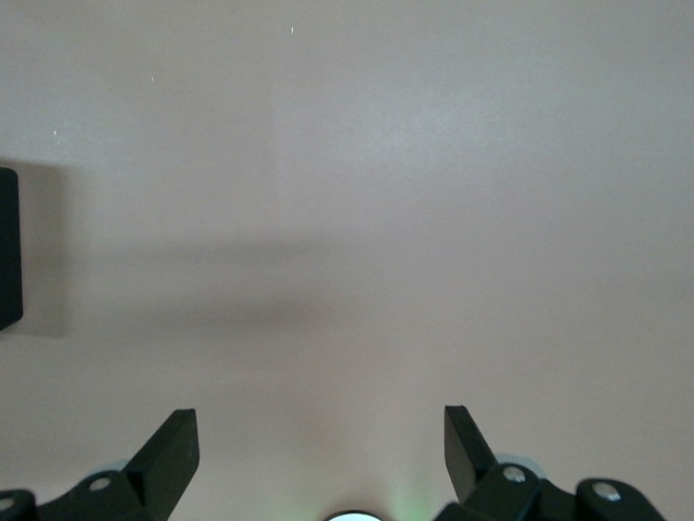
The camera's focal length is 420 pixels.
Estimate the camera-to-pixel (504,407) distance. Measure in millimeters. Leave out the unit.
651

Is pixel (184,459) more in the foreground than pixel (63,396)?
yes

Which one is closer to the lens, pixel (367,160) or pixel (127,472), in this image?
pixel (127,472)

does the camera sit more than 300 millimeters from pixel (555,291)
yes

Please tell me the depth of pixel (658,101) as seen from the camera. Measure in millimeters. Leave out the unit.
569

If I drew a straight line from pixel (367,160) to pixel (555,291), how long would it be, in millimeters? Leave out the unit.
338

